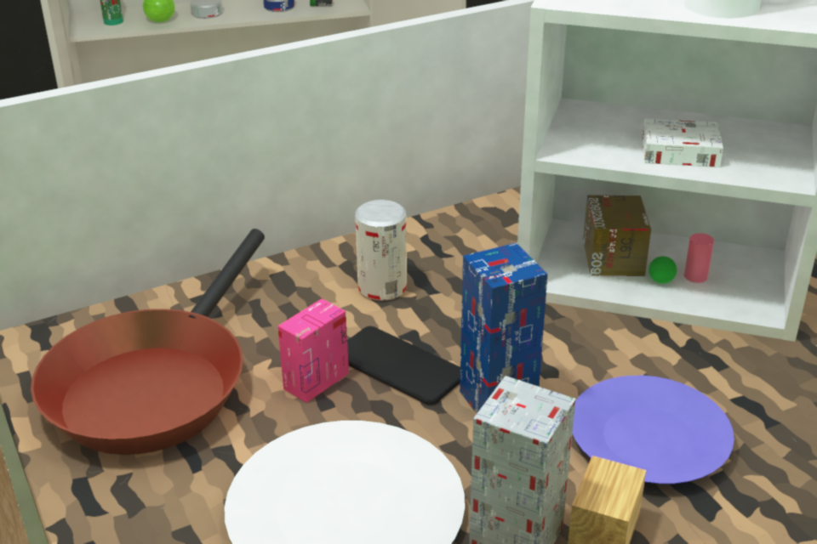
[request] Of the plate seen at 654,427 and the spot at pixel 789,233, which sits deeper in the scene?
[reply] the spot at pixel 789,233
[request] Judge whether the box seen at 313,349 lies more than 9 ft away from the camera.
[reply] no
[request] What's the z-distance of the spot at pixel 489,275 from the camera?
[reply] 3.7 ft
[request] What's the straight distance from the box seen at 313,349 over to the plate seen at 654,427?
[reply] 1.3 ft
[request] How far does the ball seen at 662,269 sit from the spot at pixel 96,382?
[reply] 2.4 ft
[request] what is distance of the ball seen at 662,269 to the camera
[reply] 4.6 ft
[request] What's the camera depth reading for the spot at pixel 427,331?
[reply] 4.5 ft
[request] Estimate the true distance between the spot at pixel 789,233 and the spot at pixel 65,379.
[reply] 3.2 ft
